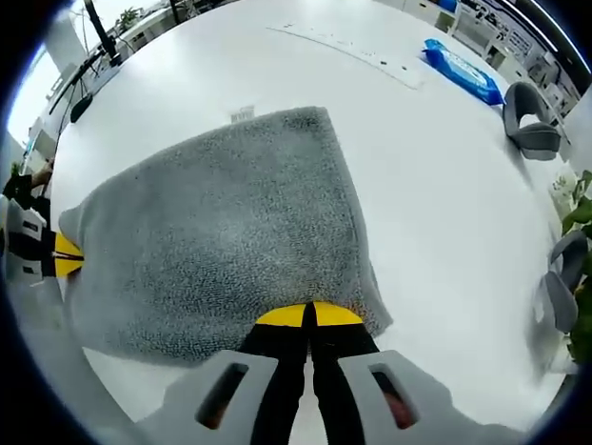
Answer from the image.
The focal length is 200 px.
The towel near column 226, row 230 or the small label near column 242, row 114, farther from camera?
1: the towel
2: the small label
2
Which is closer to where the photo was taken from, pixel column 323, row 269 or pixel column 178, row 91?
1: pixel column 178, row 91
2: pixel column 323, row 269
2
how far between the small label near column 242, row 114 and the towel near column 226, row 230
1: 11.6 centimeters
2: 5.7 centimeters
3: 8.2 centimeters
1
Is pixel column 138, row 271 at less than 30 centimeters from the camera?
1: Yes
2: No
1
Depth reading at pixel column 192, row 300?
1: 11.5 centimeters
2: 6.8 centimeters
1
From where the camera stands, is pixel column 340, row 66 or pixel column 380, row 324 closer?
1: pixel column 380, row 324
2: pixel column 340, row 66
1
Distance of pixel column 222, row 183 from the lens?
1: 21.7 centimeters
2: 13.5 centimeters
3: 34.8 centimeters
2
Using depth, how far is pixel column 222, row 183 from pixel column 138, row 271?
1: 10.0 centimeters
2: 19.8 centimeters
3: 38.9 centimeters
1
